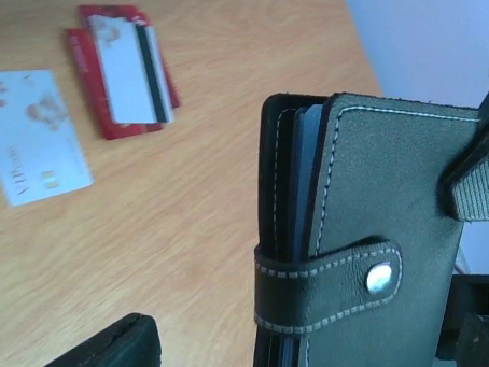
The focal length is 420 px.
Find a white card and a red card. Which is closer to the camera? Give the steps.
White card: at (17, 107), depth ≈ 27.2 cm
Red card: at (79, 39), depth ≈ 30.9 cm
Comparison: 27.2 < 30.9
Closer: white card
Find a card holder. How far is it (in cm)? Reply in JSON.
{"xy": [359, 306], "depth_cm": 12.5}
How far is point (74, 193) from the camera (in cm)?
29.0
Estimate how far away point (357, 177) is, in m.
0.11
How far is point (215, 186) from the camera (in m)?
0.39
